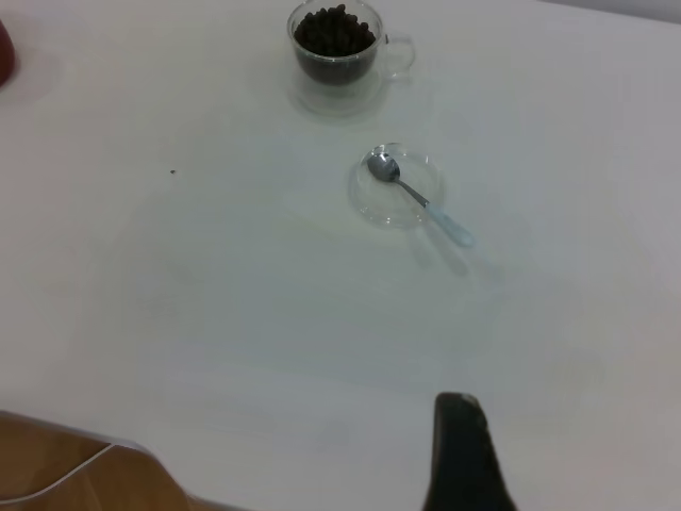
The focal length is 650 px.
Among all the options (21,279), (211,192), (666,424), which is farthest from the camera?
(211,192)

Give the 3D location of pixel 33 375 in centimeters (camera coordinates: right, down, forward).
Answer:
(-22.5, 8.4, 48.7)

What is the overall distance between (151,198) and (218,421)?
0.214 meters

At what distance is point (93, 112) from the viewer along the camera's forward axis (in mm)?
626

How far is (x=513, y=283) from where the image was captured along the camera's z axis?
53.0cm

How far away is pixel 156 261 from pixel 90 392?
0.117 m

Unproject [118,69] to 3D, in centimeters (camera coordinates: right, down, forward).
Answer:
(-21.8, -19.4, 65.7)

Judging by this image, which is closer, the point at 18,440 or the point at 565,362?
the point at 565,362

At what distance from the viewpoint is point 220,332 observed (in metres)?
0.506

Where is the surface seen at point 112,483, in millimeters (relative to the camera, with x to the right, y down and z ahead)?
(-410, 409, 1203)

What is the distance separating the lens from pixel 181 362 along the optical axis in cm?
49.3

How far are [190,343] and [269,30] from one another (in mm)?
364

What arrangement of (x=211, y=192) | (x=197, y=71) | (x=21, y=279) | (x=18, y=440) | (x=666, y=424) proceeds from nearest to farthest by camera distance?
(x=666, y=424)
(x=21, y=279)
(x=211, y=192)
(x=197, y=71)
(x=18, y=440)

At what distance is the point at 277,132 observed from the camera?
615 millimetres

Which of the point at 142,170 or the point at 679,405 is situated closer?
the point at 679,405

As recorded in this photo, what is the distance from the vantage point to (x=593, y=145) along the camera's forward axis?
607mm

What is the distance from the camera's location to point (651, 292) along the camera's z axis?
0.526m

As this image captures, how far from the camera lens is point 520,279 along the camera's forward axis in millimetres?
532

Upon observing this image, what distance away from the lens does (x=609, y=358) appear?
19.52 inches

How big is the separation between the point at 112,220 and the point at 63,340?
0.372 ft

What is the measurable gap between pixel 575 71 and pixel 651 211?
17.6cm

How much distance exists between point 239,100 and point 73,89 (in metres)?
0.163

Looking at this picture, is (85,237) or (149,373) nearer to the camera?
(149,373)
